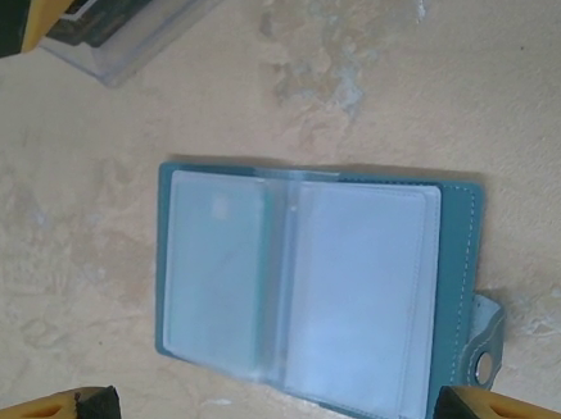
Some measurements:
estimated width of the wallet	102 millimetres
